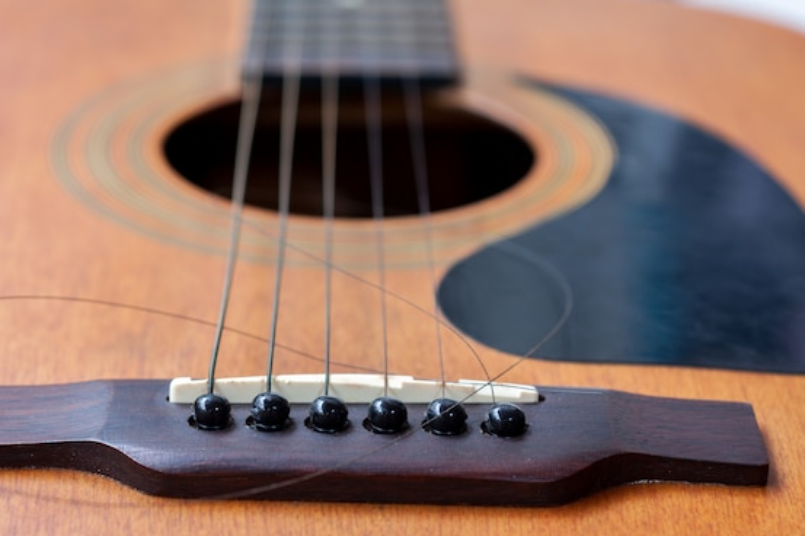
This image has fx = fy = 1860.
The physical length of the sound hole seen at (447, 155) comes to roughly 9.9 cm.
